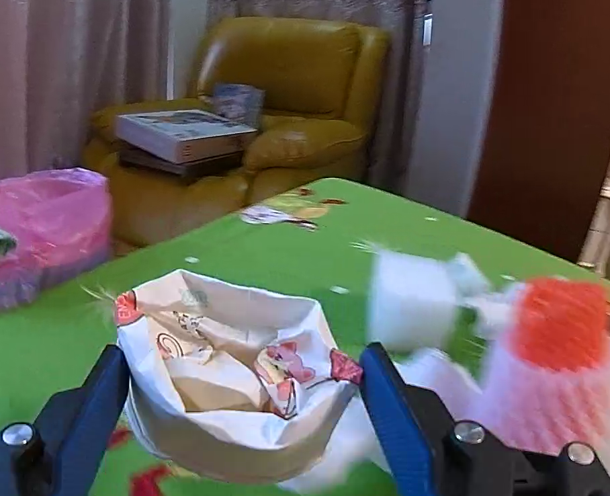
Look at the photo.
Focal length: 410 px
How far is the crumpled white paper bag near 233,378 from where the picture was taken (millimetres)? Just the number.
Answer: 113
Estimate the distance that separates the surface at 242,318 and the surface at 248,102. Report lengths in millimetres. Just the number.
Answer: 1446
How far is the surface at 248,102 from where the picture was taken (millimetres)? Just the number.
Answer: 1454
camera to the surface at 137,494 distance pls
Report lengths in millimetres. Just the number.
Answer: 179
